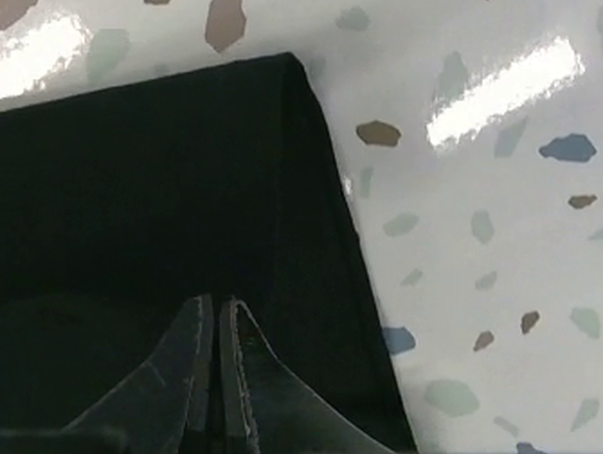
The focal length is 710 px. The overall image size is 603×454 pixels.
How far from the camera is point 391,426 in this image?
26.6cm

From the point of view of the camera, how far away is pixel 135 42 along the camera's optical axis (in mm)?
226

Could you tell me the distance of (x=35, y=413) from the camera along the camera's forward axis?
0.273m

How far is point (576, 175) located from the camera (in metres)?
0.231

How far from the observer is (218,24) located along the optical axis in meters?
0.222

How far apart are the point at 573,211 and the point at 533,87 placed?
4.3 cm

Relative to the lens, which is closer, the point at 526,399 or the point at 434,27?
the point at 434,27

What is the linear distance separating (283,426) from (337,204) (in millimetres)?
163

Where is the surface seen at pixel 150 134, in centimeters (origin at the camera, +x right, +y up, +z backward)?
(-5.1, 3.1, -23.3)

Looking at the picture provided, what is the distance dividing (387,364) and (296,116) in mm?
96

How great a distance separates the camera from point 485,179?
0.234 metres

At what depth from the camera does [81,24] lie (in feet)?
0.737

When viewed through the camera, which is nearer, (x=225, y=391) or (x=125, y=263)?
(x=225, y=391)

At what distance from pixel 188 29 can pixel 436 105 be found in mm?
82

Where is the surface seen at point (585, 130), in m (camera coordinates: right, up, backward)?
(0.086, 0.029, -0.226)

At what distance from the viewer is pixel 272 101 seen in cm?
22.6

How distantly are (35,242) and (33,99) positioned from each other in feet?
0.167

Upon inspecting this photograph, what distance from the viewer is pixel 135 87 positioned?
229 mm

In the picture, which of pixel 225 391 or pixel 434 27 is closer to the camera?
pixel 225 391

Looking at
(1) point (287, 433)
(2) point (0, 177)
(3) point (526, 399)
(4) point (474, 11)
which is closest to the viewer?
(1) point (287, 433)

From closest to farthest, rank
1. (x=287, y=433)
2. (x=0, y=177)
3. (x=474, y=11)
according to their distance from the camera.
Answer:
(x=287, y=433), (x=474, y=11), (x=0, y=177)

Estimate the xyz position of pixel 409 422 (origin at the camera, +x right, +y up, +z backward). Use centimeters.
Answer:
(4.0, -7.3, -27.0)

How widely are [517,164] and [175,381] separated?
0.165 meters
